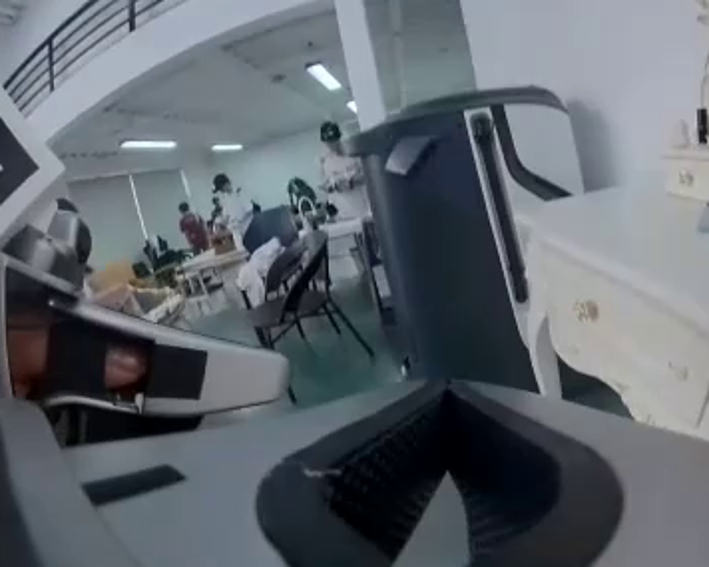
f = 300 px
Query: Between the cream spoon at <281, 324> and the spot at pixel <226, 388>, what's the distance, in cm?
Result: Cream spoon not visible
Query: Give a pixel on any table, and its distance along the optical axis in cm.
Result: <700, 327>, 15.1 centimeters
